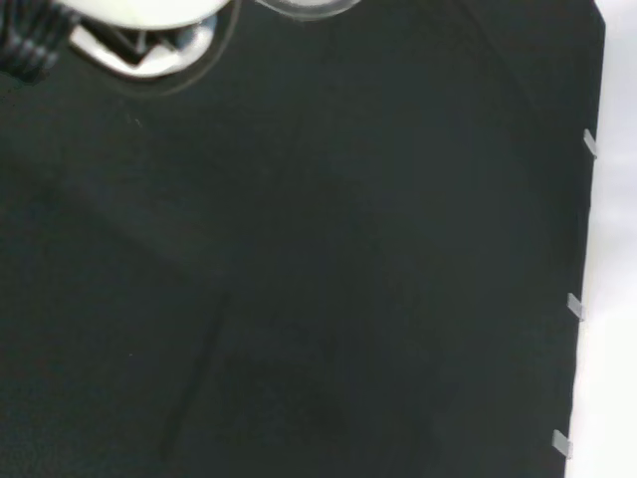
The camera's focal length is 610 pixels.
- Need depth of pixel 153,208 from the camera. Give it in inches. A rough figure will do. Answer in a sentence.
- The distance between the lens and pixel 153,208 is 13 in.
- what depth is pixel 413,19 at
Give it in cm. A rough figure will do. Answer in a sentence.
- Pixel 413,19 sits 56 cm from the camera.
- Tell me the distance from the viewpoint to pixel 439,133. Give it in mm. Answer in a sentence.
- The camera is separated from pixel 439,133 by 575 mm.
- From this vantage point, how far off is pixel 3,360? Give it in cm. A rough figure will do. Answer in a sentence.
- The z-distance from the camera to pixel 3,360 is 28 cm.
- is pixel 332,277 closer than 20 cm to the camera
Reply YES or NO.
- NO
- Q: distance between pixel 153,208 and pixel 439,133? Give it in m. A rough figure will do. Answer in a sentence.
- In the real scene, pixel 153,208 and pixel 439,133 are separated by 0.32 m, point to point.
